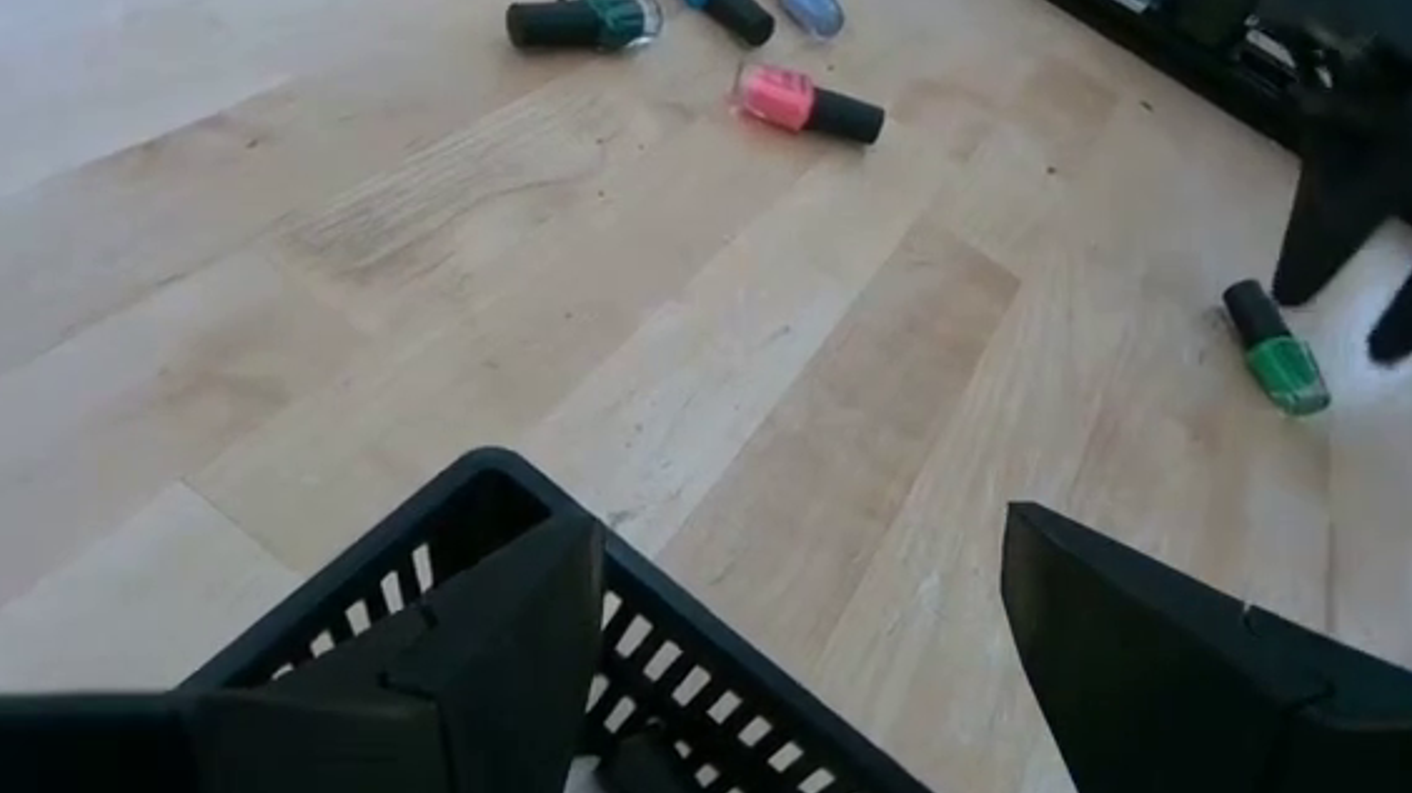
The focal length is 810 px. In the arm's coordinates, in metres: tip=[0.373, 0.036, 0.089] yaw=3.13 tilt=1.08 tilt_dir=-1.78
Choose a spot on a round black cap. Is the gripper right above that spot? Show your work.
Round black cap: pixel (732, 6)
Where the gripper would land: (700, 646)
Offset right in the image ≈ 0.018 m
Offset up in the image ≈ 0.299 m
Image right, in the arm's axes = (cos(yaw), sin(yaw)) = (cos(3.13), sin(3.13)) = (-1.000, 0.012)
Image up, in the arm's axes = (-sin(yaw), cos(yaw)) = (-0.012, -1.000)
Move = offset right * image right + offset up * image up = 0.018 * (-1.000, 0.012) + 0.299 * (-0.012, -1.000) = (-0.022, -0.299) m
Goal = tip + move = (0.373, 0.036) + (-0.022, -0.299) = (0.351, -0.263) m
Distance to move = sqrt((-0.022)^2 + (-0.299)^2) = 0.300 m
Lined up (within 0.02 m)? 0.300 >= 0.02, so no
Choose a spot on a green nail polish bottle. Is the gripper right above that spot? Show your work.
Green nail polish bottle: pixel (1283, 366)
Where the gripper would land: (700, 646)
Offset right in the image ≈ 0.253 m
Offset up in the image ≈ 0.159 m
Image right, in the arm's axes = (cos(yaw), sin(yaw)) = (cos(3.13), sin(3.13)) = (-1.000, 0.012)
Image up, in the arm's axes = (-sin(yaw), cos(yaw)) = (-0.012, -1.000)
Move = offset right * image right + offset up * image up = 0.253 * (-1.000, 0.012) + 0.159 * (-0.012, -1.000) = (-0.255, -0.156) m
Goal = tip + move = (0.373, 0.036) + (-0.255, -0.156) = (0.118, -0.120) m
Distance to move = sqrt((-0.255)^2 + (-0.156)^2) = 0.299 m
Lined up (within 0.02 m)? 0.299 >= 0.02, so no
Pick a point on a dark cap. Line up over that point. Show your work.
Dark cap: pixel (549, 26)
Where the gripper would land: (700, 646)
Offset right in the image ≈ -0.054 m
Offset up in the image ≈ 0.242 m
Image right, in the arm's axes = (cos(yaw), sin(yaw)) = (cos(3.13), sin(3.13)) = (-1.000, 0.012)
Image up, in the arm's axes = (-sin(yaw), cos(yaw)) = (-0.012, -1.000)
Move = offset right * image right + offset up * image up = -0.054 * (-1.000, 0.012) + 0.242 * (-0.012, -1.000) = (0.051, -0.243) m
Goal = tip + move = (0.373, 0.036) + (0.051, -0.243) = (0.424, -0.207) m
Distance to move = sqrt(0.051^2 + (-0.243)^2) = 0.248 m
Lined up already (within 0.02 m)? 0.248 >= 0.02, so no
